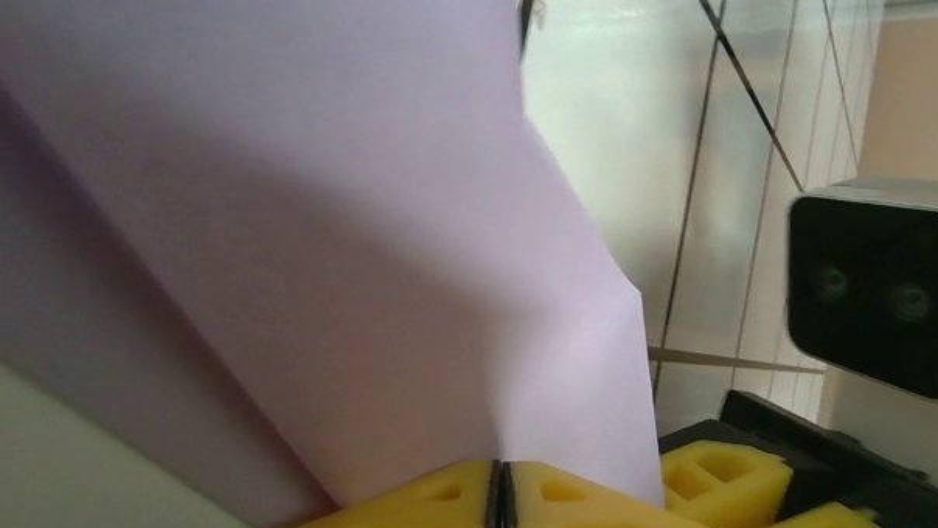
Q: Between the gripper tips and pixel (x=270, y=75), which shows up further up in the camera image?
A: pixel (x=270, y=75)
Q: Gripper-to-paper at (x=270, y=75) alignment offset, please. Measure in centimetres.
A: left 2.5 centimeters, up 6.1 centimeters
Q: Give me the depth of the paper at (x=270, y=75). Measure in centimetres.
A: roughly 6.5 centimeters
